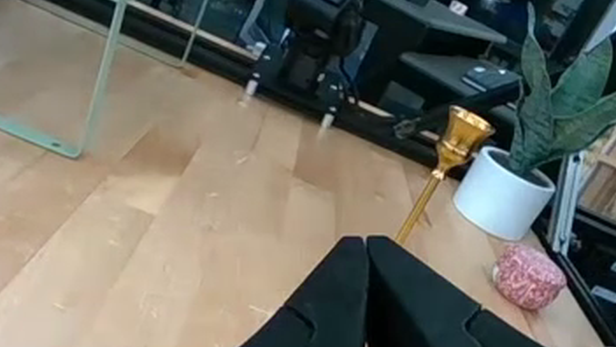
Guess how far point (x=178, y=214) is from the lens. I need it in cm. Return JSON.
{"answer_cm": 42.1}

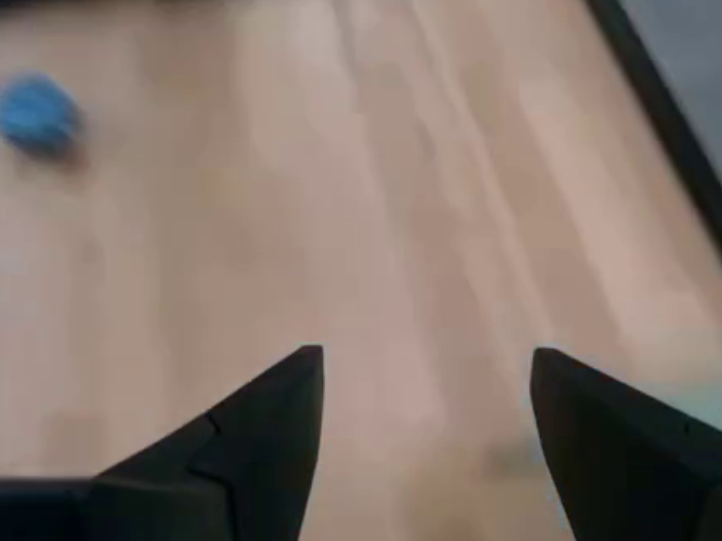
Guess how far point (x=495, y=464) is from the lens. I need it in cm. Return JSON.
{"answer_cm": 36.4}

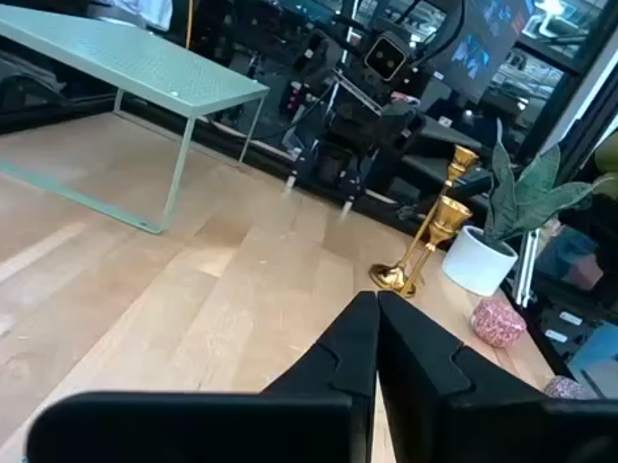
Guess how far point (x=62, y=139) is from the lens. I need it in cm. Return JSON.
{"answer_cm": 53.7}

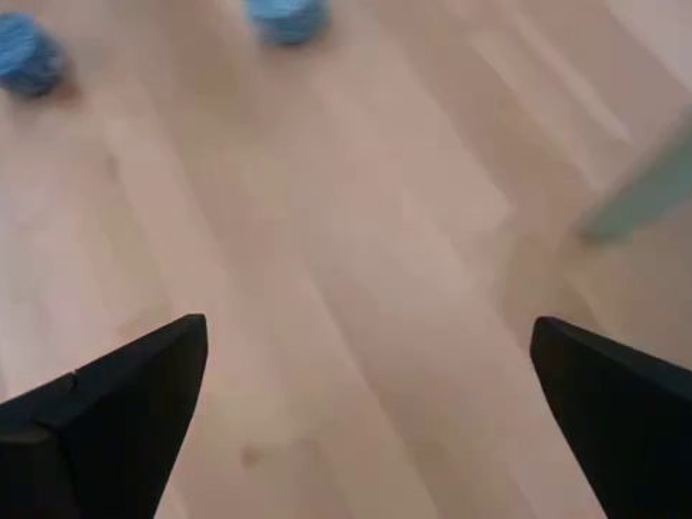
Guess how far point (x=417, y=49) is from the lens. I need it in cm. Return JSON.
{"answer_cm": 35.4}

